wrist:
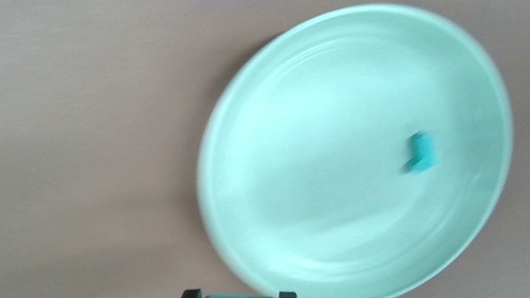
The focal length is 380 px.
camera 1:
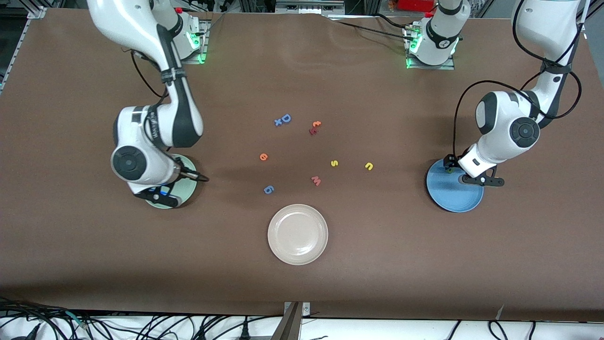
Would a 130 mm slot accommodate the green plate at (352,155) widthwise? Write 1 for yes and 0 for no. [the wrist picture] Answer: 0
